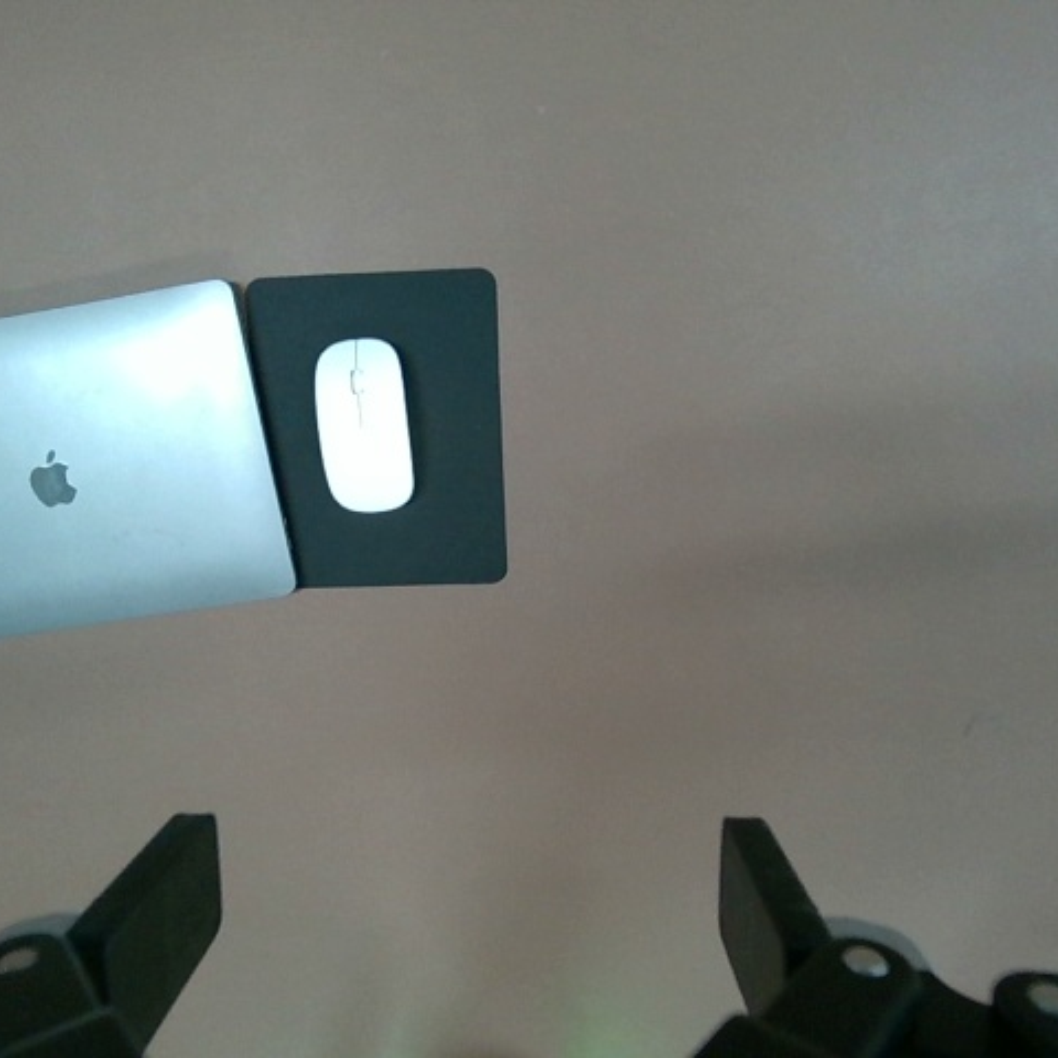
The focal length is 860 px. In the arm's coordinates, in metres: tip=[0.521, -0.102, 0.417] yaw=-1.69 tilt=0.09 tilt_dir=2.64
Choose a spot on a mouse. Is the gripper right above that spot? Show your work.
Mouse: at (362, 406)
Where the gripper would land: (528, 524)
Offset right in the picture ~ -0.106 m
Offset up in the picture ~ 0.081 m
Picture right, in the arm's axes = (cos(yaw), sin(yaw)) = (cos(-1.69), sin(-1.69)) = (-0.119, -0.993)
Picture up, in the arm's axes = (-sin(yaw), cos(yaw)) = (0.993, -0.119)
Move = offset right * picture right + offset up * picture up = -0.106 * (-0.119, -0.993) + 0.081 * (0.993, -0.119) = (0.093, 0.096) m
Goal = tip + move = (0.521, -0.102) + (0.093, 0.096) = (0.614, -0.006) m
Distance to move = sqrt(0.093**2 + 0.096**2) = 0.134 m
Lined up (within 0.02 m)? 0.134 >= 0.02, so no
